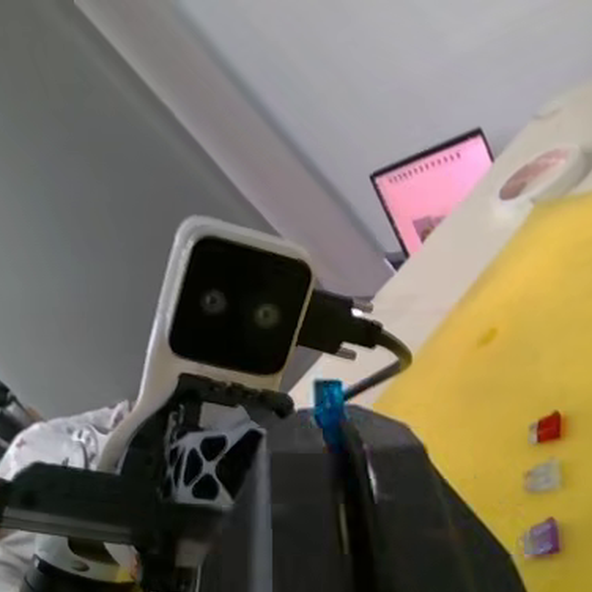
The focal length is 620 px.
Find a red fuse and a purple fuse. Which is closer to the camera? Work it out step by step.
Red fuse: pixel (543, 432), depth ≈ 34.5 cm
Purple fuse: pixel (540, 542), depth ≈ 29.0 cm
Depths: 29.0 < 34.5
Answer: purple fuse
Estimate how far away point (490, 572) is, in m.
0.064
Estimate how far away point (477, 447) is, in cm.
37.6
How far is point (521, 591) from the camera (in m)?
0.063
